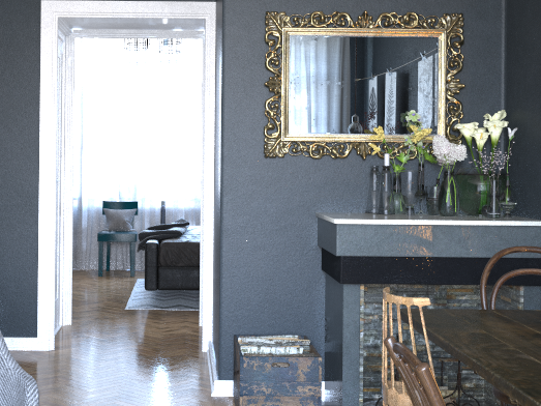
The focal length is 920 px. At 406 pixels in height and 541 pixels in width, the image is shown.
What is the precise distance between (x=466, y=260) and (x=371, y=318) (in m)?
0.73

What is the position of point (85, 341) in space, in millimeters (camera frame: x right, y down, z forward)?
(-1268, 947, 6243)

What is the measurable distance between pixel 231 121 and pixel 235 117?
0.10ft

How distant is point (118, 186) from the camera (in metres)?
10.4

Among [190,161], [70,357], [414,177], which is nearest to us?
[414,177]

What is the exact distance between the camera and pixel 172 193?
10.5m

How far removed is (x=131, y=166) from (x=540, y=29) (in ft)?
21.6

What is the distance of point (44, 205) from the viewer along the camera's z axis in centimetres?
586

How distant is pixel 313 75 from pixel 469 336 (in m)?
2.38

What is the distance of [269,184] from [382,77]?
32.3 inches

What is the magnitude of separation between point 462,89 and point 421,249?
3.49ft

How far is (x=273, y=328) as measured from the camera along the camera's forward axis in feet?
16.1

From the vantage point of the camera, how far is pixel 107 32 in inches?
267

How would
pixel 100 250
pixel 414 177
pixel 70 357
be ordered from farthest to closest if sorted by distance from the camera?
pixel 100 250 → pixel 70 357 → pixel 414 177

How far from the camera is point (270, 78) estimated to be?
189 inches

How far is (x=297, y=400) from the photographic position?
171 inches

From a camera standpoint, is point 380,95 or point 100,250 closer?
point 380,95

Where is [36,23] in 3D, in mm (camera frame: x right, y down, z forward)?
(-1524, -1172, 5840)

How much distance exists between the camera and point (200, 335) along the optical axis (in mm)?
6598

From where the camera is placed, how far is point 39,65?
5.85 meters

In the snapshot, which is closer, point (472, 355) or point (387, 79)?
point (472, 355)

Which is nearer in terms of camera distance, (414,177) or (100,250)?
(414,177)

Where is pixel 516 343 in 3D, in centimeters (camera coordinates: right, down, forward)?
(68, 39, 267)
